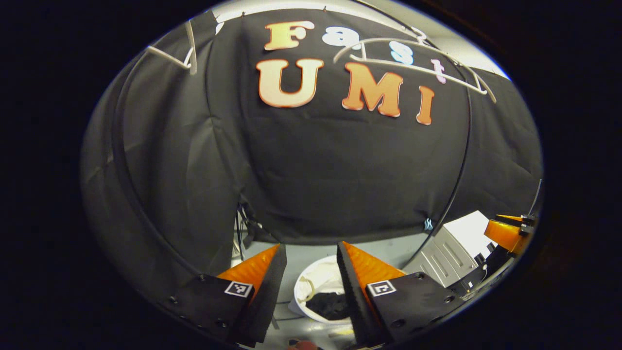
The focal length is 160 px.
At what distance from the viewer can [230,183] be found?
2.658 ft

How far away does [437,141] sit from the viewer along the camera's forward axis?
701 millimetres

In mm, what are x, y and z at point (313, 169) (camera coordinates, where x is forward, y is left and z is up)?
(784, -14, 48)

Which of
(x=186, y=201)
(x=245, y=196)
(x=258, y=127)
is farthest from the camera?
(x=245, y=196)

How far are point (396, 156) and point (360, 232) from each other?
667 millimetres

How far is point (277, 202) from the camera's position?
34.95 inches

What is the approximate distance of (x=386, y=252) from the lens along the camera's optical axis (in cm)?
97.5

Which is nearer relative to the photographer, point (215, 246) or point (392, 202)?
point (215, 246)

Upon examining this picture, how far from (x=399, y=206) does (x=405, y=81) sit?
88.7cm

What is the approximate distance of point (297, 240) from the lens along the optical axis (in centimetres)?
103.7

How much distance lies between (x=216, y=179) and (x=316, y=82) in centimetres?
73.5

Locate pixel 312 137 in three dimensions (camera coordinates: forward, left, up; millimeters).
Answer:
(709, -8, 216)

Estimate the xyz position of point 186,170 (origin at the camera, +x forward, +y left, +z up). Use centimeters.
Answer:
(52.5, 54.8, 3.7)

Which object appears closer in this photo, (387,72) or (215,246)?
(387,72)

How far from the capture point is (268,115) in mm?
659

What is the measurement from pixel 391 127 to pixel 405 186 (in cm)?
43.1

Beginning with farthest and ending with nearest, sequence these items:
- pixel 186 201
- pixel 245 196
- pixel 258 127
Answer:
1. pixel 245 196
2. pixel 258 127
3. pixel 186 201

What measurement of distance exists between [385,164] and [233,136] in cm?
82.8

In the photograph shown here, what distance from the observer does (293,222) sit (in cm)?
96.6

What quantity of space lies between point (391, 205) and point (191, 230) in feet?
3.82

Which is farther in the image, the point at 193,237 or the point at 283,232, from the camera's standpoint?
the point at 283,232

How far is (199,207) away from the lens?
23.89 inches

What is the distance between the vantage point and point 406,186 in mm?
842
